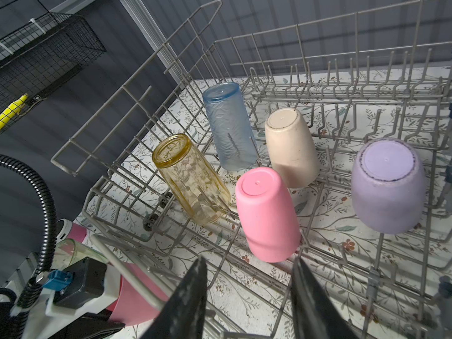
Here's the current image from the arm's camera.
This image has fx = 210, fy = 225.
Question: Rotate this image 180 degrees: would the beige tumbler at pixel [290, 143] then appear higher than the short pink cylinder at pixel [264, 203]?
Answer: No

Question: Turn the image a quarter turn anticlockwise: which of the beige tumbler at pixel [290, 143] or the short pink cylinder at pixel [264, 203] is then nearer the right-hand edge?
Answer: The short pink cylinder

